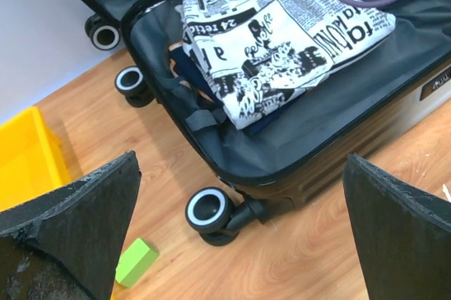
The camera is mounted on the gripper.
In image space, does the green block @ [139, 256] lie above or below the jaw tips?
below

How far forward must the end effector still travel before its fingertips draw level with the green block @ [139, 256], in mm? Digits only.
56

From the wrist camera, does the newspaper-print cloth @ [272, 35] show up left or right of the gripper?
right

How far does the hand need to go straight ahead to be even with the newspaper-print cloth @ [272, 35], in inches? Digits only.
11.8

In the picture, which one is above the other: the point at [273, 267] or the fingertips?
the fingertips

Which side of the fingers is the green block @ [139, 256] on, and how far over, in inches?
left by 4.8

